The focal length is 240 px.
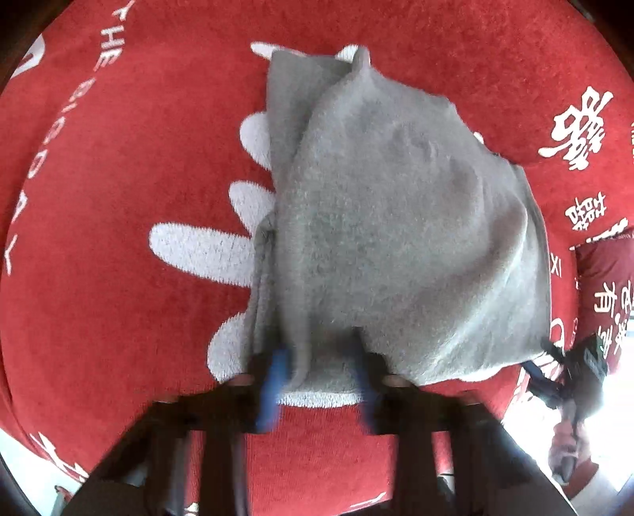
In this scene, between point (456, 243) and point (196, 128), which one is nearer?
point (196, 128)

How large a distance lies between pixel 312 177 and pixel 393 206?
2.15 inches

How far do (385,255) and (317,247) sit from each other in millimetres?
42

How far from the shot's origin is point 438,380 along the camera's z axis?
0.154 m

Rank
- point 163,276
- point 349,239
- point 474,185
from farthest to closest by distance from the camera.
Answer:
point 474,185, point 349,239, point 163,276

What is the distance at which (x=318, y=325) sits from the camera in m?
0.126

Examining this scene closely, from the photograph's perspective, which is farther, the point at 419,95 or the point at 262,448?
the point at 419,95

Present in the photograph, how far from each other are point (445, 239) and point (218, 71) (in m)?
0.218

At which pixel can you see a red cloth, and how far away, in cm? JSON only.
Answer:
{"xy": [118, 317], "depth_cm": 9.7}

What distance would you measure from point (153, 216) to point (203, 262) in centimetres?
4.1

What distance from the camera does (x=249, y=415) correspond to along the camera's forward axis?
6.7 centimetres

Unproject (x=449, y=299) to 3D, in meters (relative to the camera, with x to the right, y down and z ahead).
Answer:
(0.092, 0.023, 0.149)

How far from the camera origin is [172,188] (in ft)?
0.383

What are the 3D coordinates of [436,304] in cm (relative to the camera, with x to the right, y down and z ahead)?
(7.9, 2.5, 14.7)

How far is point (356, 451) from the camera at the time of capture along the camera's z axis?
0.139 meters

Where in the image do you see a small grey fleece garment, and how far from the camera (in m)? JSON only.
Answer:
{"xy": [388, 222], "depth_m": 0.142}

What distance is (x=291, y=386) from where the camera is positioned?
11.9 centimetres

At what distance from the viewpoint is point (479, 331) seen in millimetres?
170

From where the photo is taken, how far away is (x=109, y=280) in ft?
0.321
